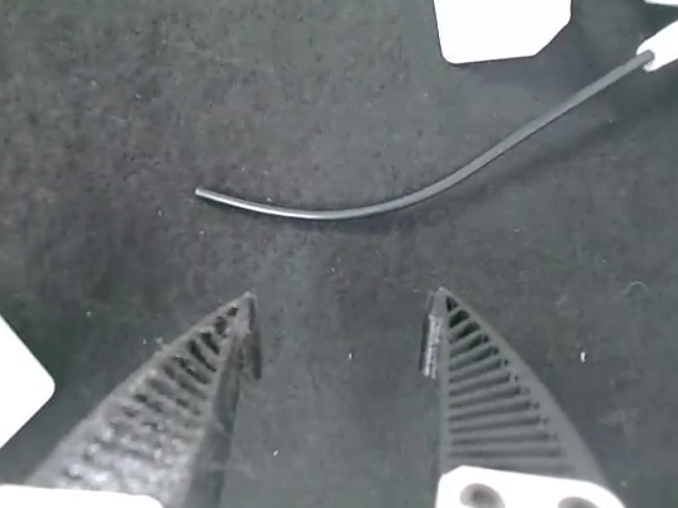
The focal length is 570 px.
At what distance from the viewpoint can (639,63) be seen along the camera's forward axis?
15.0cm

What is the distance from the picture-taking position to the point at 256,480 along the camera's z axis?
150mm

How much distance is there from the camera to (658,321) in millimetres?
154

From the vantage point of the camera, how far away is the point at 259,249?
0.515ft

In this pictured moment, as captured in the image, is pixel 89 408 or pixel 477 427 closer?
pixel 477 427

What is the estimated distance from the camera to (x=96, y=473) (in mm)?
81

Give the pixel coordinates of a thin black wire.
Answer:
(424, 193)

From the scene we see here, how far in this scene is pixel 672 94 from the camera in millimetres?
163

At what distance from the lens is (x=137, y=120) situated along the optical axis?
6.36 inches

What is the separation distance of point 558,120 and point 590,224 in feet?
0.098

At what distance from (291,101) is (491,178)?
60 millimetres

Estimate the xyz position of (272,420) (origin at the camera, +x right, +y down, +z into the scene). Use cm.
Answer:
(-1.7, 4.4, 15.2)

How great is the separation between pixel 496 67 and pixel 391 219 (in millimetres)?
53

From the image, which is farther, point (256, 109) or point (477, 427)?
point (256, 109)

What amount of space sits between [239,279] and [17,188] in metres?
0.069

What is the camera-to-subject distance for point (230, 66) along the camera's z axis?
0.163 metres

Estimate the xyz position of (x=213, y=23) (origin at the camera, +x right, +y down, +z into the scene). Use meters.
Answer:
(-0.037, -0.067, 0.164)
